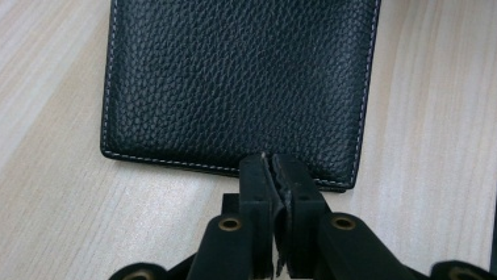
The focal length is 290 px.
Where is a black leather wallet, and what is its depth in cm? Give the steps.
Location: (237, 80)
Edges: (106, 63), (366, 96)
Size in pixels = sqrt((366 - 106)^2 + (96 - 63)^2) = 262 px
Physical size: about 10.4 cm
Distance from the camera = focal length * physical size / size in pixels = 290 * 10.4 / 262 = 11.5 cm
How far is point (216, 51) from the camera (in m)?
0.11
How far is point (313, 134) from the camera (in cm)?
10.8
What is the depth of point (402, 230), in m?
0.11
